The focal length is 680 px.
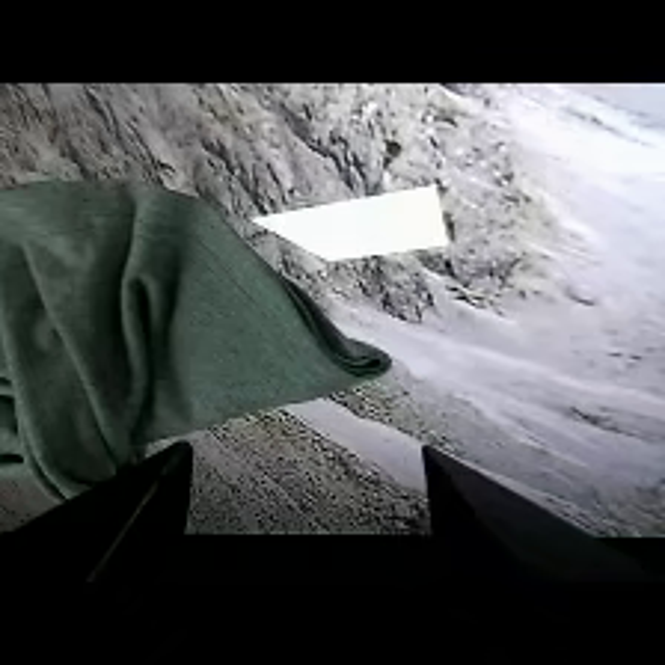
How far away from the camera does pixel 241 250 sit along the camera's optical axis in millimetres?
334

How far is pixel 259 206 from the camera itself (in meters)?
0.324

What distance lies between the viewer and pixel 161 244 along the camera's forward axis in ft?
1.133

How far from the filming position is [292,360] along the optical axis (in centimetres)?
34.4

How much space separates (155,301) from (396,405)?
0.136 metres

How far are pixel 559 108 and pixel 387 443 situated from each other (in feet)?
0.552

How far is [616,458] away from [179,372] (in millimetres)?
220

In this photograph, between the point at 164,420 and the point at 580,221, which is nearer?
the point at 580,221

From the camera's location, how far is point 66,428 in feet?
1.328

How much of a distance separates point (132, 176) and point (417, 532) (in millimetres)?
235

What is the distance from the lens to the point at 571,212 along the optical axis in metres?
0.273

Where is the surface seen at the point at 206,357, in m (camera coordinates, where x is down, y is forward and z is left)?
(-0.006, 0.364, 0.044)

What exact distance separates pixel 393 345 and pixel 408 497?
0.083 m

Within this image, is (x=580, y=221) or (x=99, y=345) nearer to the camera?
(x=580, y=221)

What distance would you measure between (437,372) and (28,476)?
0.925ft

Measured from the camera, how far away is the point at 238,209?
32.9 cm

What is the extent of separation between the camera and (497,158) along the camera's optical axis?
27.8 centimetres

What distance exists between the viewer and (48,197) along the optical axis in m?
0.365

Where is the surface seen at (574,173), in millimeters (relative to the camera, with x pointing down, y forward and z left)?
(-77, 268, -112)

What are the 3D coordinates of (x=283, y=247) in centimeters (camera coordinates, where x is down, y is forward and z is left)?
(-5.8, 32.7, 0.3)
